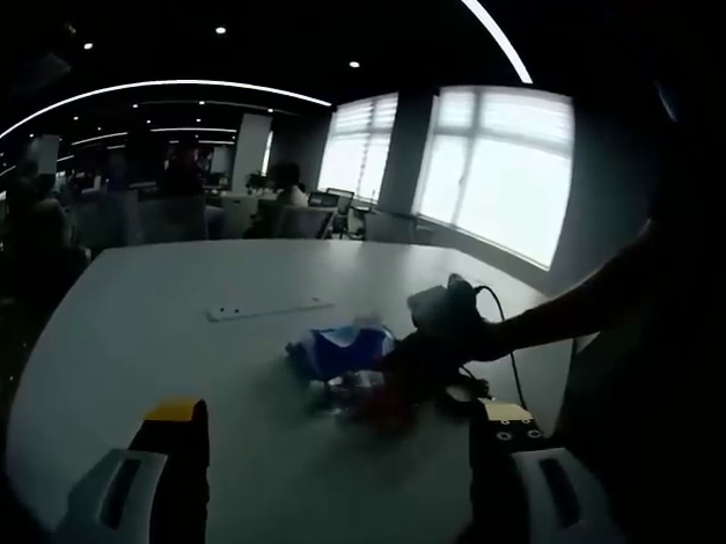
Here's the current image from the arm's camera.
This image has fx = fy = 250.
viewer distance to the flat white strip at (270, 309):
48.6 centimeters.
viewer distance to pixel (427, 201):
279.0 centimeters.
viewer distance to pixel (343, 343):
35.7 centimeters.
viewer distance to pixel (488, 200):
214.1 centimeters.
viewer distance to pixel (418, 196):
282.8 centimeters.
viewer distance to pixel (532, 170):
169.1 centimeters.
